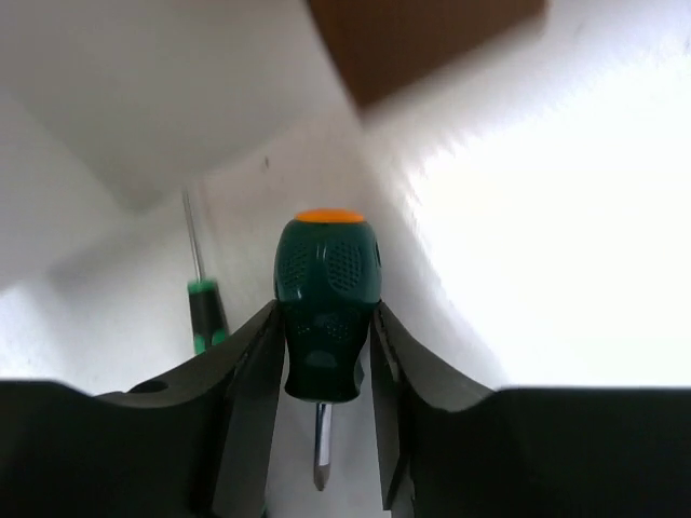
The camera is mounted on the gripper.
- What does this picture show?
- A dark gripper holds a stubby green screwdriver with an orange end above a pale surface, with another, thinner screwdriver lying nearby.
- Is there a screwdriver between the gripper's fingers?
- Yes, the gripper's fingers are around a screwdriver.
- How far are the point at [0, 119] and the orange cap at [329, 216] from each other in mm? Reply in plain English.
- About 145mm.
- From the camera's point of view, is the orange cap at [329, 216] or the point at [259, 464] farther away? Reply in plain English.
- The orange cap at [329, 216] lies farther out.
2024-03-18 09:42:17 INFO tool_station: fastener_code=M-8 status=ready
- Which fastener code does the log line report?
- The log line reports fastener code M-8.
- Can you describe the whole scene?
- Two dark gripper fingers reach in from the bottom of the view and hold a short, dark green screwdriver with an orange end. A slim screwdriver with a green and black handle lies to its left on a pale surface. A blurry brown shape is at the top, and bright light washes out the right side.
